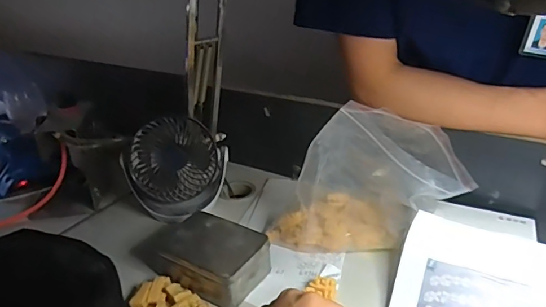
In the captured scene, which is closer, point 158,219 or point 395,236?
point 395,236

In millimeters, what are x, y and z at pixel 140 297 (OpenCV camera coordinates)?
(-159, 172, 534)

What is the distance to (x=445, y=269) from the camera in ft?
1.729

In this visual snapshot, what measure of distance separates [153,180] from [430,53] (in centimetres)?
43.7

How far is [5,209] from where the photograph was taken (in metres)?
0.747

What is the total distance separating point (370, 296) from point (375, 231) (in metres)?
0.117

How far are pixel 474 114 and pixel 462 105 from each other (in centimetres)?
1.9

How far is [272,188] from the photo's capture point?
771 millimetres

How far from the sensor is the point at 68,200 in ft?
2.349

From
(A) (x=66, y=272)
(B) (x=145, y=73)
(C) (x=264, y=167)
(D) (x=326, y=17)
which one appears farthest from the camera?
(B) (x=145, y=73)

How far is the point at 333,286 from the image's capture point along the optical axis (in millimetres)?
540

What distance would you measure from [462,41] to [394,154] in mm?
206

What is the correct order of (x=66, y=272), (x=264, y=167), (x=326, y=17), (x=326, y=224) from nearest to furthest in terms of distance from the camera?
(x=66, y=272), (x=326, y=17), (x=326, y=224), (x=264, y=167)

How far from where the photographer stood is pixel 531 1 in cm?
26.0

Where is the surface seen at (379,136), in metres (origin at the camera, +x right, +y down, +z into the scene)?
(0.115, -0.019, 0.483)

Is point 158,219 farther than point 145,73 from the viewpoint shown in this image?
No

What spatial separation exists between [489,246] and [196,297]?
0.356m

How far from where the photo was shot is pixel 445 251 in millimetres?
539

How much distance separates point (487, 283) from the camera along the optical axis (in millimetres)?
509

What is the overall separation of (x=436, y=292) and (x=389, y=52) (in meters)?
0.308

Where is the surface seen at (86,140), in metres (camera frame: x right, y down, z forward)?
(-0.283, -0.019, 0.676)

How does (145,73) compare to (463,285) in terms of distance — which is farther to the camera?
(145,73)

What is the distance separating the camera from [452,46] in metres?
0.588
